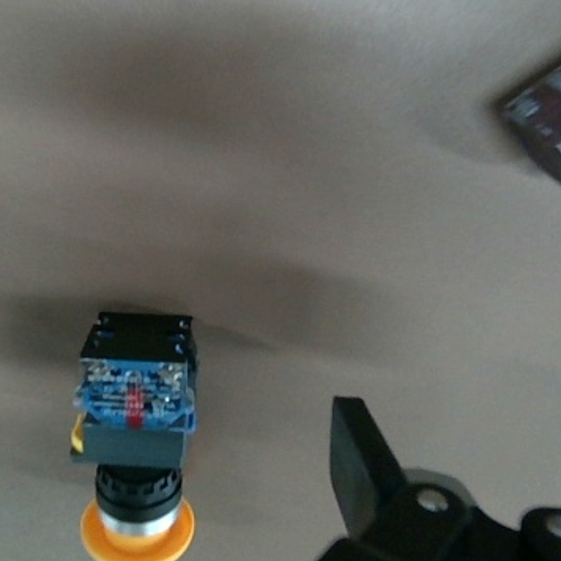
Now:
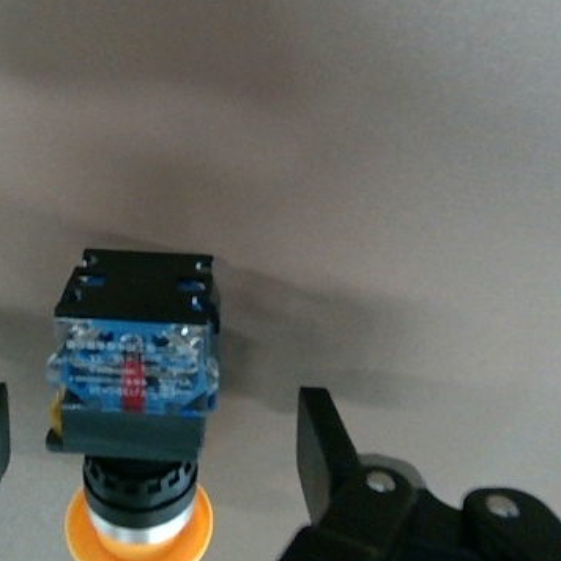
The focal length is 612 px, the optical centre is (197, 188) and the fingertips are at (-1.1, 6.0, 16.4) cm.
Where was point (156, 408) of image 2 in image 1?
[151, 426]
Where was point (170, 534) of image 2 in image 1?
[163, 529]
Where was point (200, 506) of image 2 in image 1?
[185, 512]
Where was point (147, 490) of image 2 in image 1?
[143, 492]
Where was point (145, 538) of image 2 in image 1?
[143, 531]
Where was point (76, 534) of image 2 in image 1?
[88, 530]
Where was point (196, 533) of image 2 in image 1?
[181, 530]
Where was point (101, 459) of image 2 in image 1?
[110, 467]
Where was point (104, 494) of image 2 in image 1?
[111, 495]
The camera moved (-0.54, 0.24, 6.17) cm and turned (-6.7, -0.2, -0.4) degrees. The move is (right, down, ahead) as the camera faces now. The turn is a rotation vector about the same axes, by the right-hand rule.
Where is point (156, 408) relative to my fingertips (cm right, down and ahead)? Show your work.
In image 1: (151, 426)
Lens distortion: small
With the camera's turn undone = (151, 426) rotated by (6.7, 0.2, 0.4) degrees = (153, 346)
Shift in y = 346 - 408 = -62 px
Pixels from centre = 346 - 188 = 158 px
Depth = (focal length · move down - pixels from centre · move ahead) / shift = (612 · 0.24 - 158 · 6.17) / (-62) = (146.88 - 974.86) / (-62) = -827.98 / (-62) = 13.4 cm
Right of the camera = (x - centre x) · depth / focal length = (156 - 197) · 13.4 / 612 = -0.9 cm
Down from the camera = (y - centre y) · depth / focal length = (408 - 188) · 13.4 / 612 = 4.8 cm
From the fingertips = (right, down, depth) - fingertips = (-0.9, 4.8, 13.4) - (-1.1, 6.0, 16.4) = (0.2, -1.2, -3.0) cm
Between the fingers? maybe
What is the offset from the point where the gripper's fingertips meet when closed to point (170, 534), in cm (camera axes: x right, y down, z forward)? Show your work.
In image 1: (163, 529)
Lens distortion: small
With the camera's turn undone = (163, 529) rotated by (6.7, 0.2, 0.4) degrees = (165, 440)
Shift in y = 440 - 534 = -94 px
Pixels from centre = 440 - 188 = 252 px
Depth = (focal length · move down - pixels from centre · move ahead) / shift = (612 · 0.24 - 252 · 6.17) / (-94) = (146.88 - 1554.84) / (-94) = -1407.96 / (-94) = 15.0 cm
Right of the camera = (x - centre x) · depth / focal length = (170 - 197) · 15.0 / 612 = -0.7 cm
Down from the camera = (y - centre y) · depth / focal length = (534 - 188) · 15.0 / 612 = 8.5 cm
From the fingertips = (right, down, depth) - fingertips = (-0.7, 8.5, 15.0) - (-1.1, 6.0, 16.4) = (0.4, 2.5, -1.4) cm
Between the fingers? no
